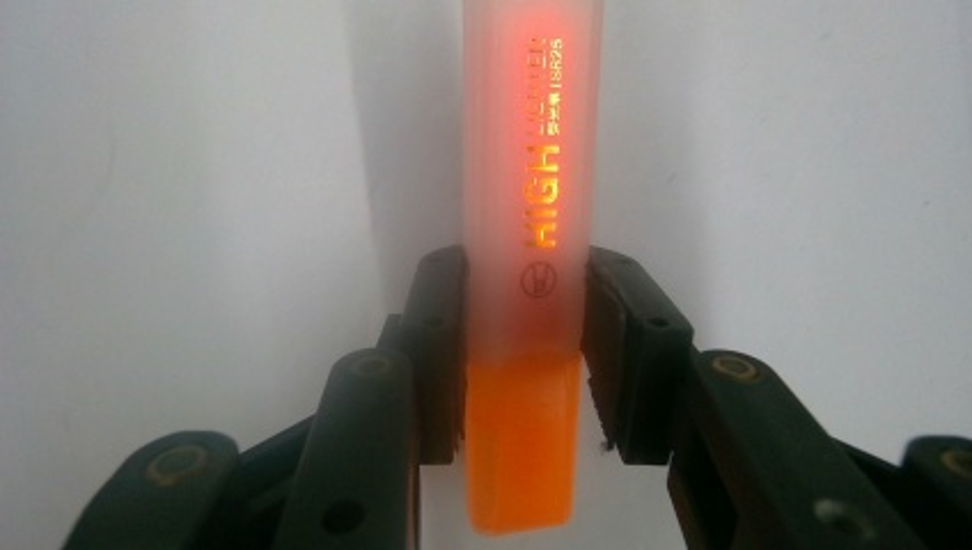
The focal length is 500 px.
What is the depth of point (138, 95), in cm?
11.9
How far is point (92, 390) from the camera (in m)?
0.119
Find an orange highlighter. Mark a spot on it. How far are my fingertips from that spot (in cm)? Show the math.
Where the fingertips would meet: at (524, 303), depth: about 11.2 cm
Orange highlighter: at (528, 230), depth: about 8.3 cm
Ahead = object depth - fingertip depth = 8.3 - 11.2 = -2.9 cm
Right of the fingertips: about -0.2 cm
Down from the fingertips: about -1.4 cm
Total distance = sqrt(ahead^2 + right^2 + down^2) = sqrt((-2.9)^2 + (-0.2)^2 + (-1.4)^2) = 3.2 cm
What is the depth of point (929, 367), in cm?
16.7
